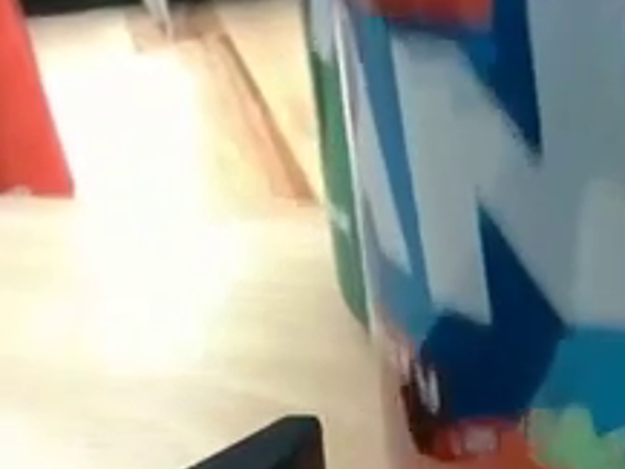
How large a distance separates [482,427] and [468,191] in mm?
26

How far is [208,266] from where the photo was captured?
24.0 centimetres

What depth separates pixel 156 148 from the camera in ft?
1.340

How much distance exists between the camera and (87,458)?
18.9 cm

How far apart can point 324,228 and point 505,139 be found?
7.05 inches

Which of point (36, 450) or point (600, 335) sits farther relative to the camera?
point (36, 450)

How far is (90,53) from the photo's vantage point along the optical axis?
1.663ft

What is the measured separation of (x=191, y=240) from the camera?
252mm

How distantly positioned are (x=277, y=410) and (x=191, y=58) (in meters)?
0.323

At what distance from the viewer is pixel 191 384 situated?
0.665 ft

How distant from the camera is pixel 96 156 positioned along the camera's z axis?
1.331ft

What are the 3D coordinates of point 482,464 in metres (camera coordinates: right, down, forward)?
(0.017, 0.023, 0.092)

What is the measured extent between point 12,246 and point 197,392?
81mm

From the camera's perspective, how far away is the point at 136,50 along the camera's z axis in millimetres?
502

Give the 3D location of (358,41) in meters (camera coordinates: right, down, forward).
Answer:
(0.004, -0.016, 0.080)

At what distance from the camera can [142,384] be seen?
0.205 m

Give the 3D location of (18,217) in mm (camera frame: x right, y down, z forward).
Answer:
(-74, -4, 270)

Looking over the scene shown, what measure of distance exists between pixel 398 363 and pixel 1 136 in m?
0.250
